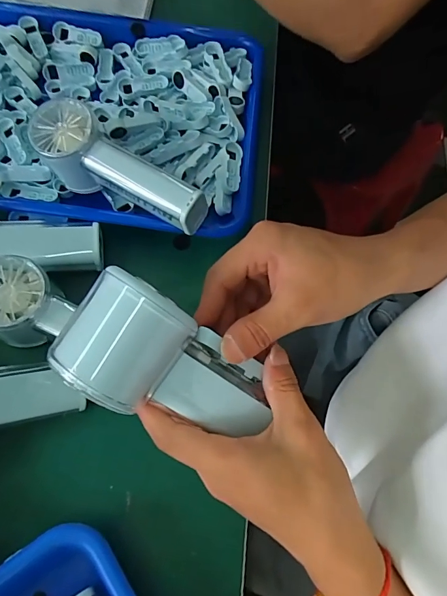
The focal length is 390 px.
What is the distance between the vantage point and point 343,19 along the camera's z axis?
380mm

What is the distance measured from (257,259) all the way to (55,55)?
14.01 inches

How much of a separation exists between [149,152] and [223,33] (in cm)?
15.8

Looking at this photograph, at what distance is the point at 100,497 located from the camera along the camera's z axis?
0.932ft

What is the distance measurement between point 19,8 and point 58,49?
56 millimetres

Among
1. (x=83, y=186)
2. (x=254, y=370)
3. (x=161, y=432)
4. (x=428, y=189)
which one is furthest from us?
(x=428, y=189)

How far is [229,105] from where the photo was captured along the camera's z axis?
1.236ft

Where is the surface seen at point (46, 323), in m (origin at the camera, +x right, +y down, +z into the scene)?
(-0.126, 0.018, 0.277)

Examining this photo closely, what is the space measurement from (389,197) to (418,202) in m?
0.526

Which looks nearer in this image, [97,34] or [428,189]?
[97,34]

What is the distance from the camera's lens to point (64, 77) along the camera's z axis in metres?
0.398

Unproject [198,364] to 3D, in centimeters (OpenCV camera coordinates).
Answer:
(-1.4, 3.6, 21.1)

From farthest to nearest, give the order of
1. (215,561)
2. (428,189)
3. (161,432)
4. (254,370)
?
(428,189) → (215,561) → (254,370) → (161,432)

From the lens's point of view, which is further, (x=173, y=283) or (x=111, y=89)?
(x=111, y=89)

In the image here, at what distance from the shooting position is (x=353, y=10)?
1.226 feet

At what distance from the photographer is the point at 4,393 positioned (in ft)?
0.852

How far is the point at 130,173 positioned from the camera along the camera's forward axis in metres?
0.303

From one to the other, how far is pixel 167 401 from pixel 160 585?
154mm

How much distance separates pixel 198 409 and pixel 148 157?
0.249 metres

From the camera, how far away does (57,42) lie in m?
0.404

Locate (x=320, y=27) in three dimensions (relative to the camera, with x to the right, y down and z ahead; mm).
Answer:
(97, -269, 387)

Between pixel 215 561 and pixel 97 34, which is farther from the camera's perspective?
pixel 97 34

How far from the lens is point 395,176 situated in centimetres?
80.0
